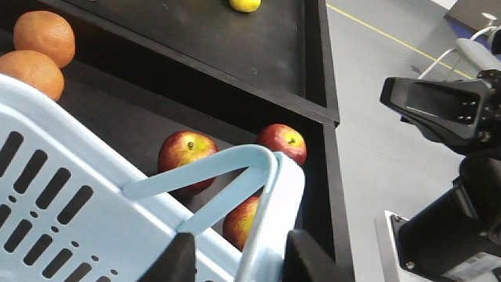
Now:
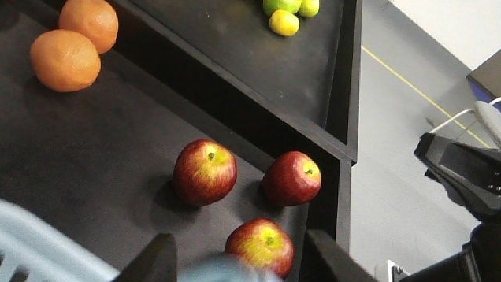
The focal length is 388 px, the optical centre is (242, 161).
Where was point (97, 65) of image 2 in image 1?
[60, 79]
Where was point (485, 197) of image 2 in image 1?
[457, 129]
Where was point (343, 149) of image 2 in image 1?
[324, 112]
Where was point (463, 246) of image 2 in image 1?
[453, 181]
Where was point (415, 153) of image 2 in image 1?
[381, 100]
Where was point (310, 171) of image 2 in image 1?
[293, 140]
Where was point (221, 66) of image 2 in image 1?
[186, 55]
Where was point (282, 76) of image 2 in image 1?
[252, 53]
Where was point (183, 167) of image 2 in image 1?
[166, 161]
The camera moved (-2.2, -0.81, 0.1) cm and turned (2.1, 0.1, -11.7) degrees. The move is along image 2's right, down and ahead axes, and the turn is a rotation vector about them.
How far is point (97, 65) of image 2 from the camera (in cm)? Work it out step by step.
Same point in image 1: (60, 79)
Lens distortion: small
Corrected for the turn = (60, 79) rotated by (-2.1, -0.1, 11.7) degrees = (80, 59)
Shift in x = 80 - 97 = -17 px
Pixels from centre = 80 - 242 = -162 px
Depth = (focal length * move right - pixels from centre * move ahead) / shift = (388 * (-2.2) - (-162) * 0.1) / (-17) = (-853.6 - (-16.2)) / (-17) = -837.4 / (-17) = 49.3 cm
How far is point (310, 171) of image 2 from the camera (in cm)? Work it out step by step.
Same point in image 1: (293, 140)
Lens distortion: small
Corrected for the turn = (293, 140) rotated by (-2.1, -0.1, 11.7) degrees = (294, 165)
Shift in x = 294 - 310 = -16 px
Pixels from centre = 294 - 242 = 52 px
Depth = (focal length * move right - pixels from centre * move ahead) / shift = (388 * (-2.2) - 52 * 0.1) / (-16) = (-853.6 - 5.2) / (-16) = -858.8 / (-16) = 53.7 cm
